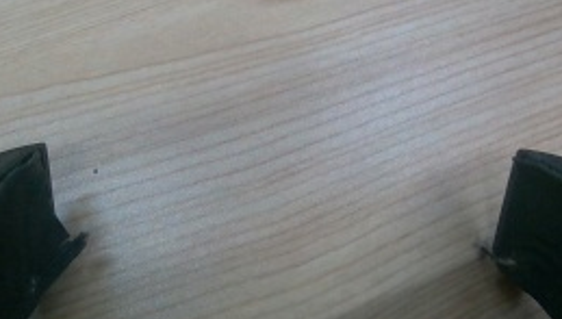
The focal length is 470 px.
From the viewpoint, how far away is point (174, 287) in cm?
9.1

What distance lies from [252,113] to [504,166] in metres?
0.057

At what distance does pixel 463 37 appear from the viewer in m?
0.123

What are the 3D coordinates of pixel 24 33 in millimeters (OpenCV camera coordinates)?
(-64, -32, 111)

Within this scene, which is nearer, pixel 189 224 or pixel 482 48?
pixel 189 224

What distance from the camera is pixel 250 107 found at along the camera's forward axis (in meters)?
0.109

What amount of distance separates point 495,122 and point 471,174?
0.016 m

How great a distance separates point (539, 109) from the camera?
0.117 meters

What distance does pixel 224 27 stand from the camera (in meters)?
0.118

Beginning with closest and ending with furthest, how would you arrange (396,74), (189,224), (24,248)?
(24,248), (189,224), (396,74)

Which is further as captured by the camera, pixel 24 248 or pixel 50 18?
pixel 50 18

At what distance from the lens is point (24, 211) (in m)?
0.071

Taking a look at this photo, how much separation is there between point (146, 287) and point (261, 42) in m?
0.064

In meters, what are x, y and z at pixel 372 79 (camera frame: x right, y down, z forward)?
(0.021, -0.019, 0.115)

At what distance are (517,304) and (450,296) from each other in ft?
0.043

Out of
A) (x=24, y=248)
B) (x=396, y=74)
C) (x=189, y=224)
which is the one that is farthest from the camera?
(x=396, y=74)

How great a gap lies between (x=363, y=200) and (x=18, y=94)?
0.270 ft

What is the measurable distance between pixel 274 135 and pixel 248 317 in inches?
1.56

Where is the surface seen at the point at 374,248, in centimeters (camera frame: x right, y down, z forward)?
(1.9, 1.8, 9.9)

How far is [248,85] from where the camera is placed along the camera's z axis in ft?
0.365

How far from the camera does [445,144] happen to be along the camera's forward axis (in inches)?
4.34

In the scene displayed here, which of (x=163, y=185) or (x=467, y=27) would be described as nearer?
(x=163, y=185)

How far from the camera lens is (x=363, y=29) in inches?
4.78
